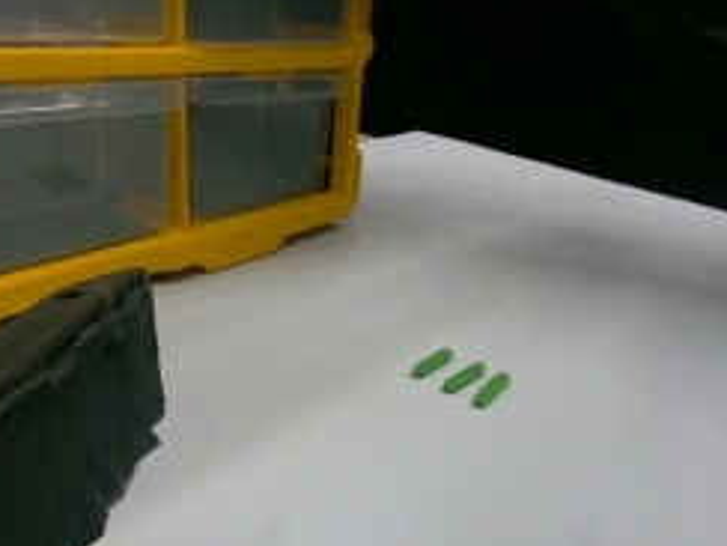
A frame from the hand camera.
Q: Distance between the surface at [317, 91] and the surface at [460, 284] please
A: 0.144m.
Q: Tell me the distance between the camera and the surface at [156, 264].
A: 0.344m.
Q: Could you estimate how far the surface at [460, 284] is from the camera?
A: 0.387m.
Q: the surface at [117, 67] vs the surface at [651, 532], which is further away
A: The surface at [117, 67].
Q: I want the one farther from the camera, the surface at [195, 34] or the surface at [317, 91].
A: The surface at [317, 91].
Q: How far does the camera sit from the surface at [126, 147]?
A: 0.322m.
